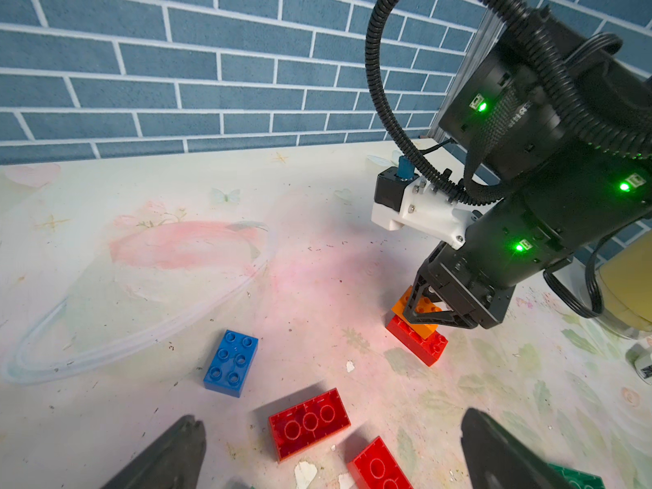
Distance of point [127, 23] from the lens? Round it.
14 inches
Pick the nearer of point [514, 233] and point [487, 360].
Point [514, 233]
Depth of point [69, 402] from the viewer? Round it.
8 inches
Pick the farther one: point [148, 430] or point [200, 436].
Point [148, 430]
In this picture, how far from the camera is point [640, 56]? Round it.
17 inches
I'd like to know the distance between point [640, 56] and point [200, 436]. Round it.
29 inches
Taking depth into account, what's the distance between point [487, 360] and point [514, 233]? Round it.
8 inches
